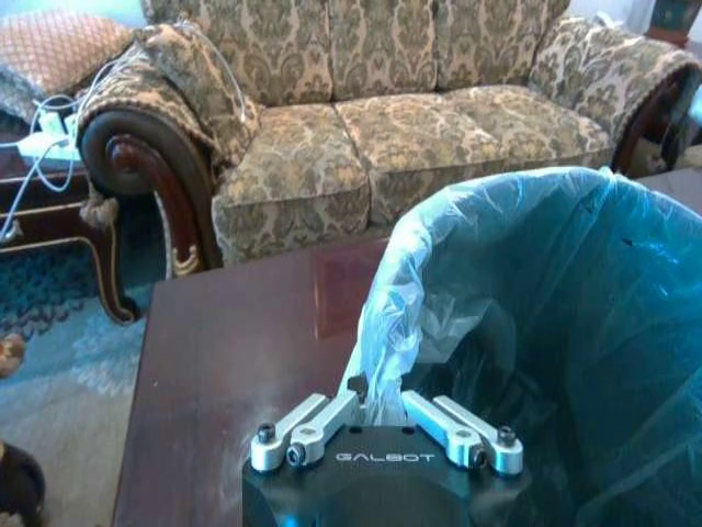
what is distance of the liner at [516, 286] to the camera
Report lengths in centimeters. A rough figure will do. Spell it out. Twenty-nine centimetres
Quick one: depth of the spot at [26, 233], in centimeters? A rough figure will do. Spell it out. One hundred twelve centimetres
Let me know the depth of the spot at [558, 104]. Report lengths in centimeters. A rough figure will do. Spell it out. One hundred sixty-five centimetres
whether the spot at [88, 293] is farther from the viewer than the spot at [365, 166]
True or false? True
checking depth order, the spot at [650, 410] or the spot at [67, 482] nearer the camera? The spot at [650, 410]
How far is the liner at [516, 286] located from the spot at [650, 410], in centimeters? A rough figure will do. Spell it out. Eleven centimetres
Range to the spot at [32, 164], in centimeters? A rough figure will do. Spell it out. One hundred eight centimetres
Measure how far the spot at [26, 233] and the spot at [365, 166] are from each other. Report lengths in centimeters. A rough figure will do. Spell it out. One hundred ten centimetres
